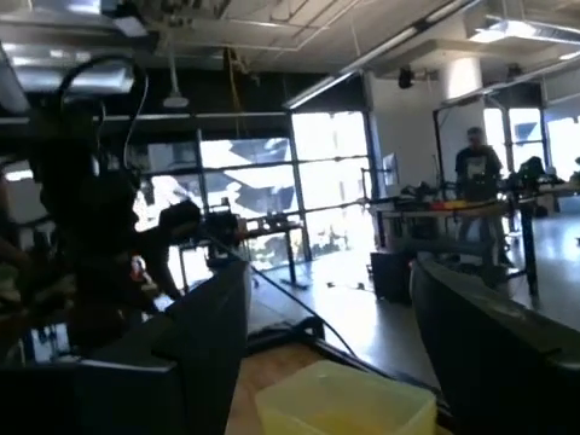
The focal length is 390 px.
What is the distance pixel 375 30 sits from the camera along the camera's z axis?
171.49 inches

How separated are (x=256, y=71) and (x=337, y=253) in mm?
2610

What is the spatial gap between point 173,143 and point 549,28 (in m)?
4.453

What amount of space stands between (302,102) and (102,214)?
513.0 centimetres

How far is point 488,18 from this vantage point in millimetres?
4042

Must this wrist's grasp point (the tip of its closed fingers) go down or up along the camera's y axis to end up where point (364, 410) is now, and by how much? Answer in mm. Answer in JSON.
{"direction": "down", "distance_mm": 229}

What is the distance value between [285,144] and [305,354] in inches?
182.07

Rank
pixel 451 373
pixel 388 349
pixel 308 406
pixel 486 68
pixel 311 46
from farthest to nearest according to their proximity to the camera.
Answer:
pixel 486 68
pixel 311 46
pixel 388 349
pixel 308 406
pixel 451 373

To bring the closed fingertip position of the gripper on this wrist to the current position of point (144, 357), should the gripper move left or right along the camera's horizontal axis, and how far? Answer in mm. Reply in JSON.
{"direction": "left", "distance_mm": 36}

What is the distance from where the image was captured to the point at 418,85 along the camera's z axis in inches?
211.58

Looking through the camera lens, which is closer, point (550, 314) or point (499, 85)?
point (550, 314)

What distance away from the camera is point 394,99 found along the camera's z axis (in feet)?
17.733

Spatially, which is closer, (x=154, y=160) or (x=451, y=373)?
(x=451, y=373)

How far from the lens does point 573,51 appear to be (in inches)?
192.12

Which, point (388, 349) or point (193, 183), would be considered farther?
point (193, 183)

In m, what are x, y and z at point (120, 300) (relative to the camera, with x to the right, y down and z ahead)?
(-0.164, 0.080, 0.385)

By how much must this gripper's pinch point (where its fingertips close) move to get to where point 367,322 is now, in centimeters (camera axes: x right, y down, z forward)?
(66.1, 88.5, 327.3)

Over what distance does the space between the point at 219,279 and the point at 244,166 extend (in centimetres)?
501.1

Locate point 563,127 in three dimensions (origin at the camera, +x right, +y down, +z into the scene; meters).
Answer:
(3.544, -1.167, 4.911)

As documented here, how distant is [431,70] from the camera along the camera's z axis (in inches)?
210.89

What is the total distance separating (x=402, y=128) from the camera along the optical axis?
5.347 meters

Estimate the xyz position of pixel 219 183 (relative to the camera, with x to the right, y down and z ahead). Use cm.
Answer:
(-87.3, -42.9, 490.8)

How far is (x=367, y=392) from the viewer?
0.495 metres

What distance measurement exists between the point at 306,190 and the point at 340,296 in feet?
5.279

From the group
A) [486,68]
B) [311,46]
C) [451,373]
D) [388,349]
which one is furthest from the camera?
[486,68]

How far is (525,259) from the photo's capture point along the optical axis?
136.52 inches

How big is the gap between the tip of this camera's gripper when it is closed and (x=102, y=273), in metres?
0.335
